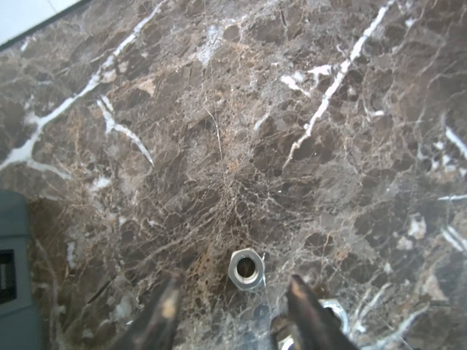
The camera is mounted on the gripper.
sideways and vertical correction to aim the gripper at the grey organizer box seen at (3, 237), in mm?
Left by 133 mm, up by 6 mm.
distance from fingertips to the silver nut seen at (248, 281), in mm?
About 36 mm.
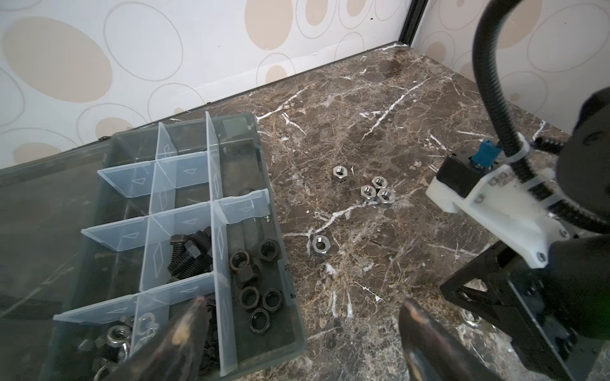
distance from fingertips to the stray nut seen at (386, 197), in mm?
About 250 mm.
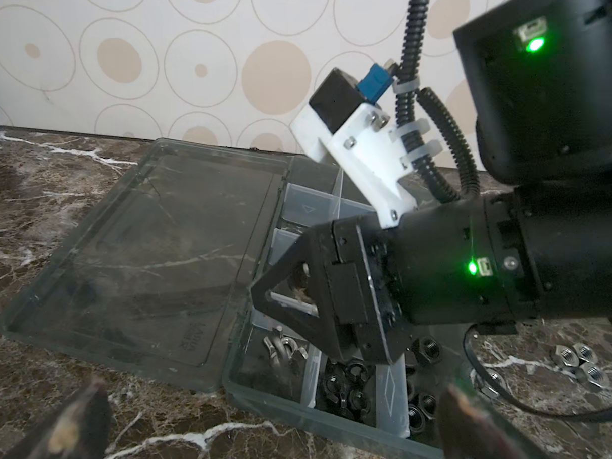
distance from fingertips to the lid seen at (137, 299), in mm?
About 275 mm.
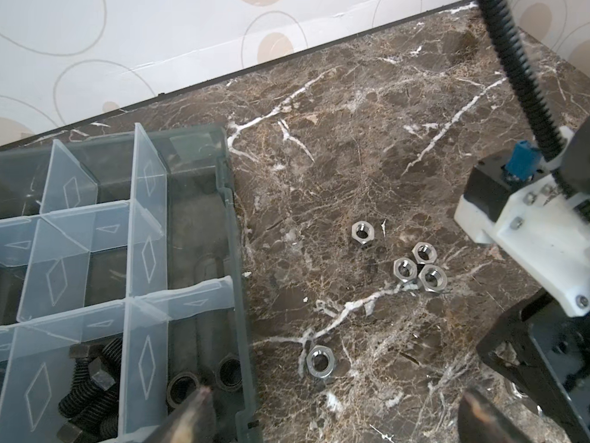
distance from fingertips to the silver nut seen at (425, 252), in mm?
About 203 mm.
